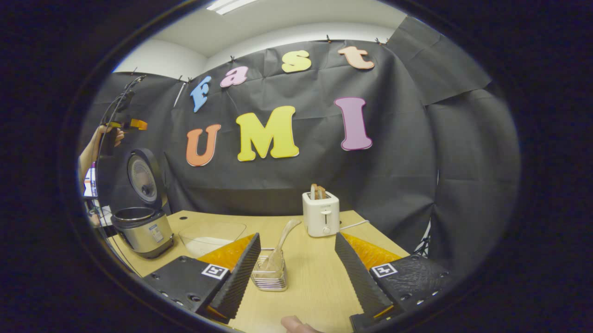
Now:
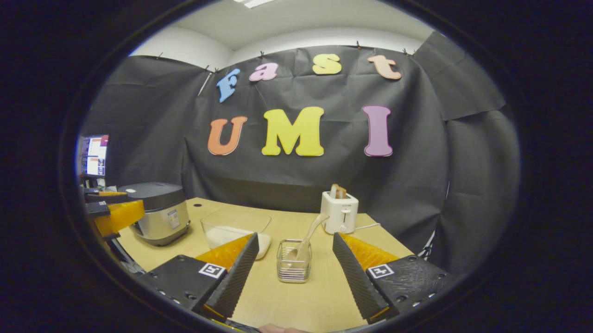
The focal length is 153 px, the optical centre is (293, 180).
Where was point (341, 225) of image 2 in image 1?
[324, 226]
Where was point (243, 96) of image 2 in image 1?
[216, 103]
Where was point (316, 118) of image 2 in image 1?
[288, 117]
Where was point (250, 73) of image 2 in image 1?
[221, 79]
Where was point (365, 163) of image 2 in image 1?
[344, 159]
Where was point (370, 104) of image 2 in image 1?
[343, 97]
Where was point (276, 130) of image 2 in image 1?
[249, 134]
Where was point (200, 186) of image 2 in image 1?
[184, 199]
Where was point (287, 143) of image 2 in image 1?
[261, 147]
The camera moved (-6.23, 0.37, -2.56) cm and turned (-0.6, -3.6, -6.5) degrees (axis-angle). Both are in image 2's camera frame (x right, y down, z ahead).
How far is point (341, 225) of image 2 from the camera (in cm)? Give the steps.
In image 1: (324, 226)
Lens distortion: too large to triangulate
Estimated depth ≈ 55.0 cm
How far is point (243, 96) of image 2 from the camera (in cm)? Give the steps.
In image 1: (216, 103)
Lens distortion: too large to triangulate
Estimated depth ≈ 92.2 cm
